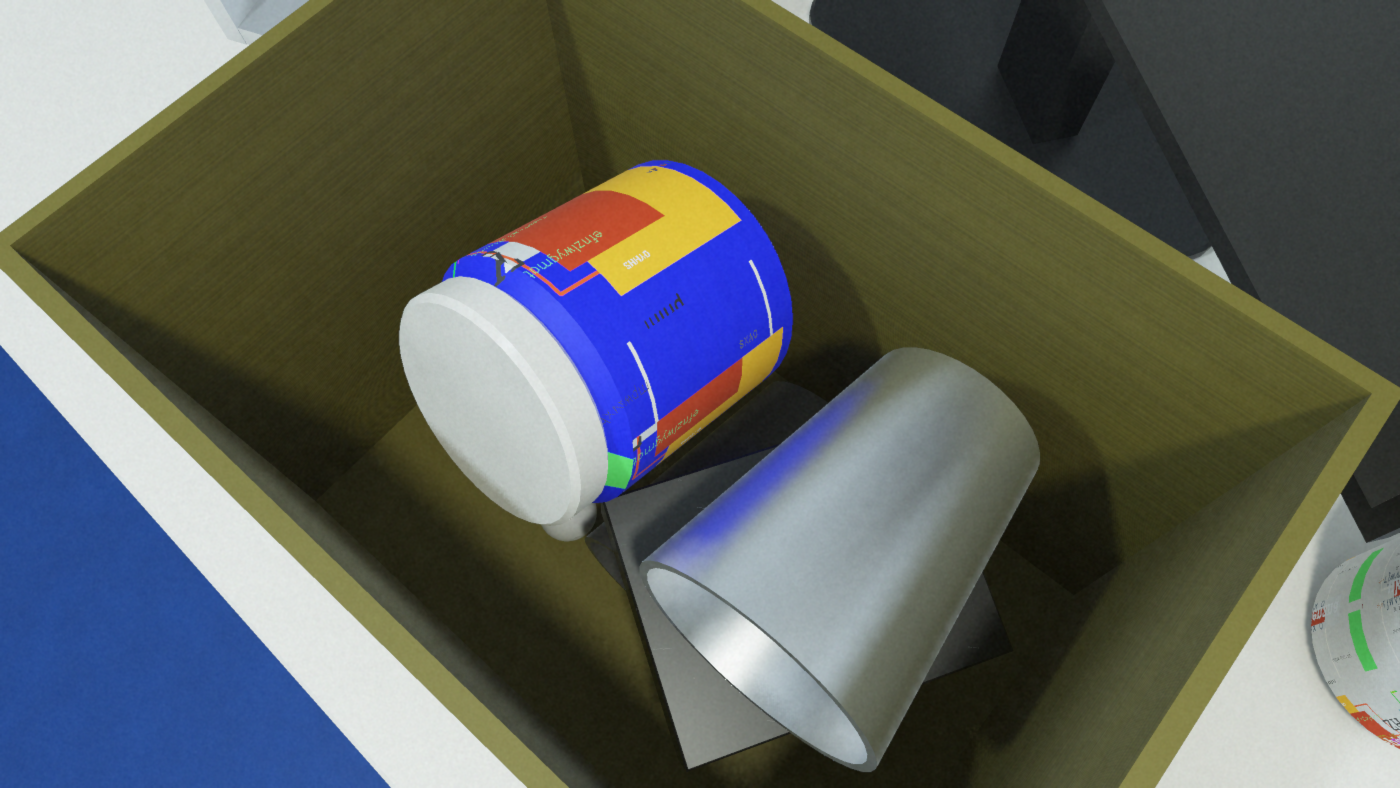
Operator: depth of the jar at (x=597, y=339)
(in cm) Digits only.
Robot: 27.6
Operator: Determine whether the cup at (x=851, y=550) or point (x=408, y=498) is closer to the camera.
Robot: cup at (x=851, y=550)
Operator: Work out how far point (x=981, y=358) is from the camera's viewpoint. (in cm) Digits only.
Robot: 34.5
Operator: Point (x=767, y=127) farther than point (x=1190, y=600) by? (in cm) Digits only.
Robot: 7.7
Operator: What's the length of the vector from point (x=408, y=498) to the cup at (x=851, y=550)? (in cm) Digits only.
Robot: 27.1
Operator: What's the camera's distance to point (x=906, y=427)? (in cm) Digits only.
Robot: 27.2
Operator: Where along the depth axis is point (x=1045, y=70), counting from the camera? (in cm) Digits only.
Robot: 49.5
Operator: Is point (x=665, y=622) more than 25 centimeters from where the picture was taken?
Robot: yes
